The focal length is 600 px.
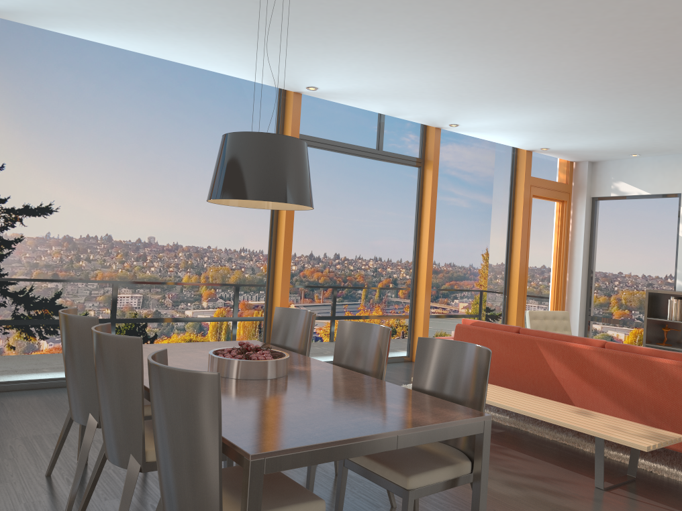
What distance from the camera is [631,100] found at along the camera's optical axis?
6.11 m

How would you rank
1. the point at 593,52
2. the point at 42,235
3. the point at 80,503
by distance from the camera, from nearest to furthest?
the point at 80,503 → the point at 593,52 → the point at 42,235

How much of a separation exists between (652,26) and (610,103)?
211 cm

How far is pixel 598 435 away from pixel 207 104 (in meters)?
4.74

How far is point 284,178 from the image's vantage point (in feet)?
9.67

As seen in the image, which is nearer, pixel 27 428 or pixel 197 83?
pixel 27 428

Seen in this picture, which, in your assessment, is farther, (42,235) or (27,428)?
(42,235)

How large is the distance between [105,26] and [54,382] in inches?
125

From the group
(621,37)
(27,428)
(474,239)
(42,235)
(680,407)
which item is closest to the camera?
(680,407)

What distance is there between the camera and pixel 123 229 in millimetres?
5748

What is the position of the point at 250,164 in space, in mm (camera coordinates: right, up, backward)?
(-446, 446, -2914)

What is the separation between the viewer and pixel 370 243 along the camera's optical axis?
7.57 meters

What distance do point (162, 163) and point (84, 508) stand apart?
3807 mm

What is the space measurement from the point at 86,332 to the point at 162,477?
1.30 metres

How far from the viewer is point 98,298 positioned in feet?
18.5

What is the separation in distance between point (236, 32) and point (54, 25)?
1.56m

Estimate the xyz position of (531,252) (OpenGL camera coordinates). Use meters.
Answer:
(3.00, 0.05, -9.39)

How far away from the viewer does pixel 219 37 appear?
5.04 meters

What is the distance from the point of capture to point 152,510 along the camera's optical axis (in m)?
3.05

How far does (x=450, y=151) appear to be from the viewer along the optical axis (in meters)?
8.37

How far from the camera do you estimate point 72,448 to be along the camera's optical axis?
3.87m

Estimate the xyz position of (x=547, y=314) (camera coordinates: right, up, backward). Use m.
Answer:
(2.59, -0.74, -7.48)

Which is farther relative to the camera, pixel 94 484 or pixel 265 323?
pixel 265 323
